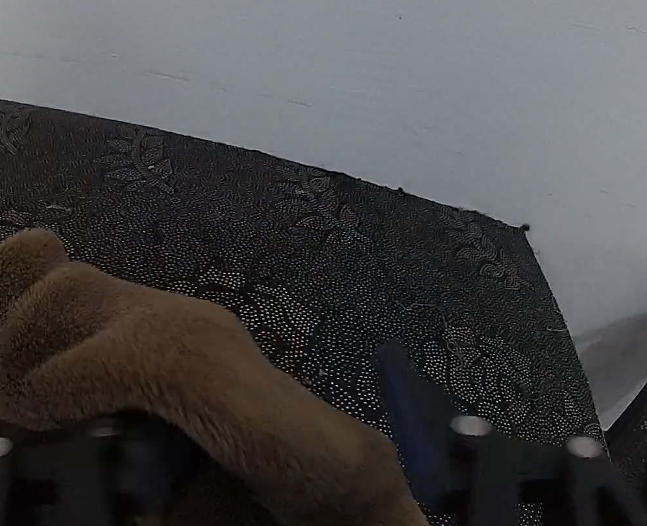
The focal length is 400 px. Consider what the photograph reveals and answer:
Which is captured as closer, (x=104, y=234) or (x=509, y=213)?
(x=104, y=234)

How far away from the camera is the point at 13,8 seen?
31.7 cm

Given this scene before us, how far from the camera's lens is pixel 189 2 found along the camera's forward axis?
339 mm

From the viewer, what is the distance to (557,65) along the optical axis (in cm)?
35.6

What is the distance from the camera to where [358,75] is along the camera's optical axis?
15.43 inches

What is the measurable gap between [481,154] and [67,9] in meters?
0.527

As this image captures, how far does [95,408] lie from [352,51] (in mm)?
399

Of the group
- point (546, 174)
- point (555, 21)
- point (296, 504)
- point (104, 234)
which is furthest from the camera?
point (546, 174)

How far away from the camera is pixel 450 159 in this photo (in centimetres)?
44.8

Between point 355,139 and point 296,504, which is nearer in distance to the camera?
point 296,504

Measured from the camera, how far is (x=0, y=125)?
26.8 centimetres

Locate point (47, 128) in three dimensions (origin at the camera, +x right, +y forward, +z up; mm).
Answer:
(-247, 284, 118)

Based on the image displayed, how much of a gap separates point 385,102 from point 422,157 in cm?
8.0

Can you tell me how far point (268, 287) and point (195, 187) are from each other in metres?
0.107

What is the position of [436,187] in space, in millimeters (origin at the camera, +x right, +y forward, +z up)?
(139, 471, 89)

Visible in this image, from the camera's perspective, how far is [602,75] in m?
0.353

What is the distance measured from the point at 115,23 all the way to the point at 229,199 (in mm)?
279

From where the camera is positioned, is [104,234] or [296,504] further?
[104,234]

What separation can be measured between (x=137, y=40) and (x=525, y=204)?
1.698ft

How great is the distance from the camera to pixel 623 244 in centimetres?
51.1

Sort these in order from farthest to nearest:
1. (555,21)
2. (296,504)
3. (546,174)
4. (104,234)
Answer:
(546,174) > (555,21) > (104,234) > (296,504)

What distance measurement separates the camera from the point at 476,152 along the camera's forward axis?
439 mm

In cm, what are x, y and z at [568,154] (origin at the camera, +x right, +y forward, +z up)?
(31.6, 42.9, 13.0)
